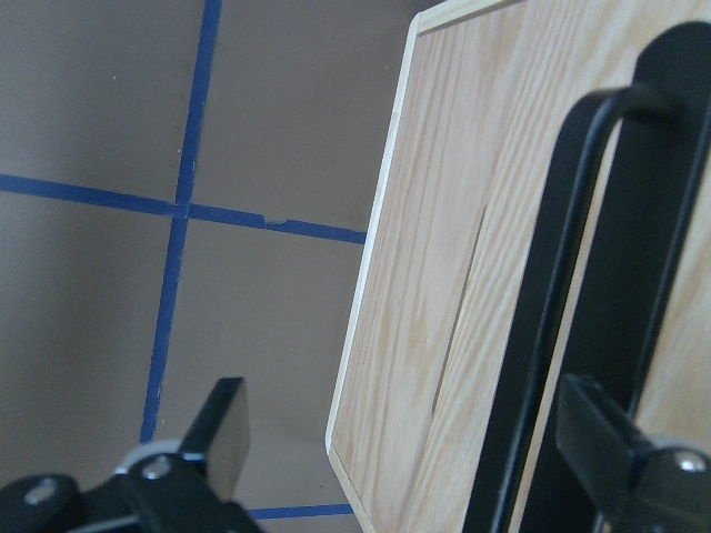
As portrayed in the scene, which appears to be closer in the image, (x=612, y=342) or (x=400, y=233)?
(x=612, y=342)

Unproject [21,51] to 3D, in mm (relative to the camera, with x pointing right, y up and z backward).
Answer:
(-194, 121, -292)

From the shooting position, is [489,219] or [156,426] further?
[156,426]

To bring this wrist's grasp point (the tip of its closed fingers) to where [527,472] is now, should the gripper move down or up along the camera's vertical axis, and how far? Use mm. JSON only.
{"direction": "down", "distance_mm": 26}

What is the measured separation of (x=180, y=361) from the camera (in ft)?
1.202

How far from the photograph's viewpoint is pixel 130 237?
13.18 inches

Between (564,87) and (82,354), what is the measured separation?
327 millimetres

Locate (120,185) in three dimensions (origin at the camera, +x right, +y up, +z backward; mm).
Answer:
(-153, 49, -325)

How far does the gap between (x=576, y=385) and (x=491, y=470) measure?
1.41 inches

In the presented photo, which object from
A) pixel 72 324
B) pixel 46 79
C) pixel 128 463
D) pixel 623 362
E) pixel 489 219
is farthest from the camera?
pixel 128 463

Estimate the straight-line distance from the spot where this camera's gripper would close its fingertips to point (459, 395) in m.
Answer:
0.106

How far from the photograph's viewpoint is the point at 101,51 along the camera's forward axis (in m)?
0.304

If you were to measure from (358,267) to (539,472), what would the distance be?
249 mm

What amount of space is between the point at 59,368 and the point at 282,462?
0.178 meters

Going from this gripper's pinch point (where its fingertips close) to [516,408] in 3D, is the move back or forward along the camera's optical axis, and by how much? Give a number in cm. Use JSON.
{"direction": "back", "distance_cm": 1.8}

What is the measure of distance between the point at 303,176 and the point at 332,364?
0.148 m

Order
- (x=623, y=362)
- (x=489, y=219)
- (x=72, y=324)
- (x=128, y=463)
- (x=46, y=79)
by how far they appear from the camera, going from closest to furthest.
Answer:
(x=623, y=362)
(x=489, y=219)
(x=46, y=79)
(x=72, y=324)
(x=128, y=463)

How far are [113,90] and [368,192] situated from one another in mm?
176

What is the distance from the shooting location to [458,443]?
0.833 feet

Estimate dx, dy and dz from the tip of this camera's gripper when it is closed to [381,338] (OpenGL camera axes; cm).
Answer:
(0.0, -1.0, -18.6)

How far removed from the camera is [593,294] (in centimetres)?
14.9

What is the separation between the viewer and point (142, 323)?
0.351 metres

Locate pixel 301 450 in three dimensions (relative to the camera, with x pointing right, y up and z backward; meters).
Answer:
(-0.051, -0.149, -0.416)

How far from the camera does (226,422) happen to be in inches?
4.79

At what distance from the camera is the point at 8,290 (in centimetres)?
32.0

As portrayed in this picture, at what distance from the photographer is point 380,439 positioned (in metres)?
0.329

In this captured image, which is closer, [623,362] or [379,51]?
[623,362]
